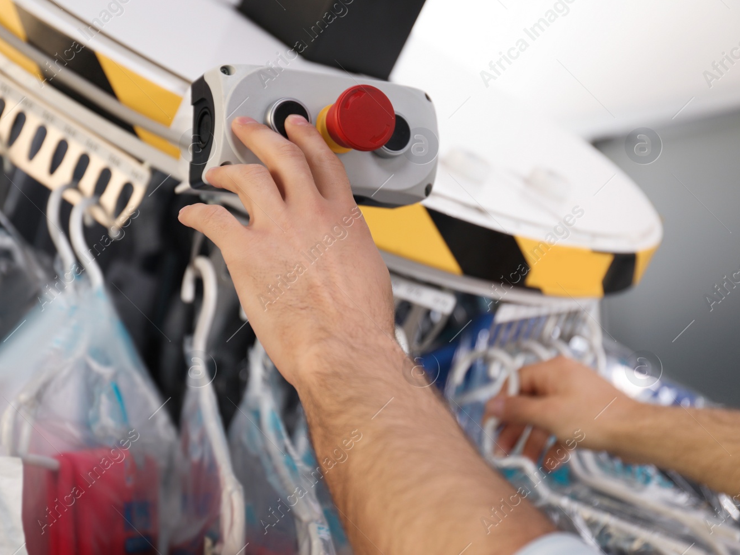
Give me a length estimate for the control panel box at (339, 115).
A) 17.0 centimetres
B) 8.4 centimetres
A) 17.0 centimetres
